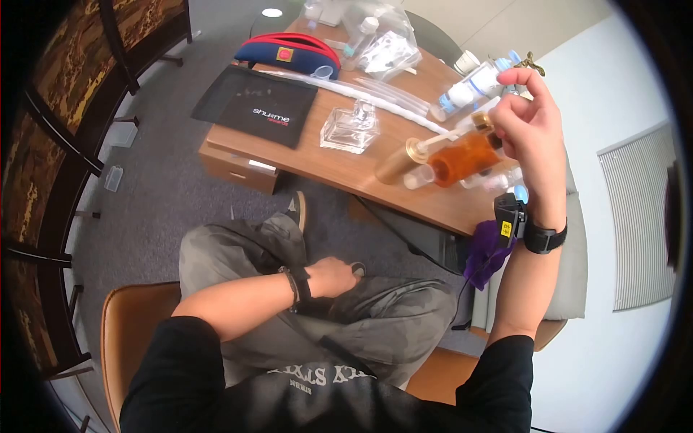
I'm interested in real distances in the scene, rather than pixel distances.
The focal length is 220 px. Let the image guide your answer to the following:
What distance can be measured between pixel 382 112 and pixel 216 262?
0.40 metres

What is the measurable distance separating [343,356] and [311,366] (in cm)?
14.6

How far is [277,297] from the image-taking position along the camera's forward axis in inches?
13.01

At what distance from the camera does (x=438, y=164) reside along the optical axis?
0.39 meters

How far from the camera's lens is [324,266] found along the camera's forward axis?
1.341ft

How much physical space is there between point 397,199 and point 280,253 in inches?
19.83

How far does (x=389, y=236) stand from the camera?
1059mm

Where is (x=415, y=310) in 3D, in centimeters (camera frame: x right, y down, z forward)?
(16.2, 20.3, 44.3)

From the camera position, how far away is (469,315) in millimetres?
1060

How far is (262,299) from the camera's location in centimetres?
31.7

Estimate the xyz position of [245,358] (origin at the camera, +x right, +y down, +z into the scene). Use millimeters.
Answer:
(-184, 269, 335)

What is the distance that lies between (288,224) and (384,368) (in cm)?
58.6

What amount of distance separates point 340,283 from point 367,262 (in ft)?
1.95

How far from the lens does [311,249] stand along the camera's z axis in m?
0.89

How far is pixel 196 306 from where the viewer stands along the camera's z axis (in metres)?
0.27

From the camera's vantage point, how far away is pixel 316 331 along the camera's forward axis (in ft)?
1.70

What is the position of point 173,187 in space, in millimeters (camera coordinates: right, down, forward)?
(-711, -128, 736)

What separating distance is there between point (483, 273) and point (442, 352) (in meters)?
0.38
